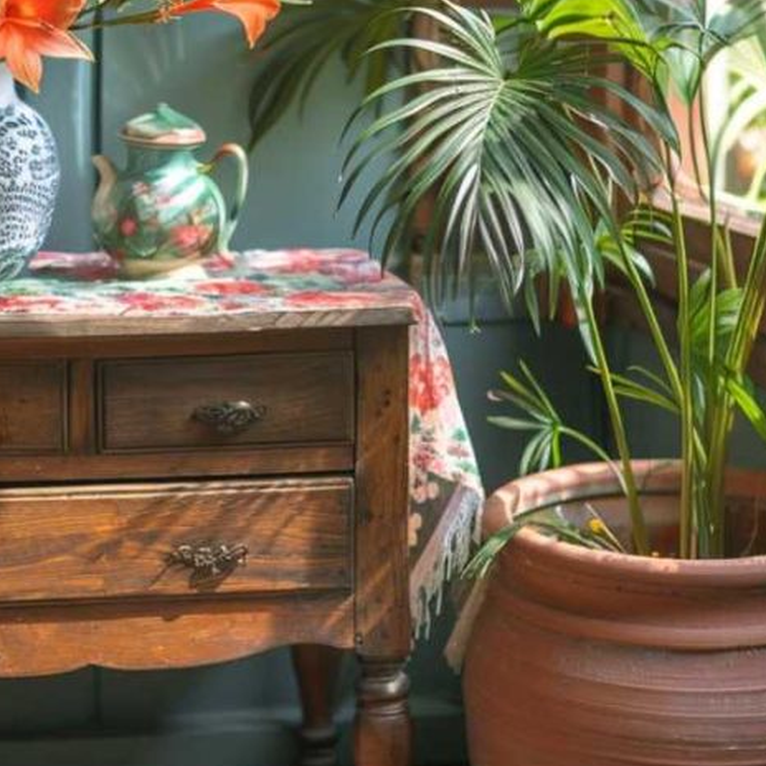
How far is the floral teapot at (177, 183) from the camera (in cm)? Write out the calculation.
Endpoints: (163, 104), (163, 273)
Real size ≈ 21.9 cm
Size in the image = 273 − 104 = 169 px
Focal length ≈ 2350 px
Depth = focal length × real size ÷ size in the image = 2350 × 21.9 ÷ 169 = 304.5 cm
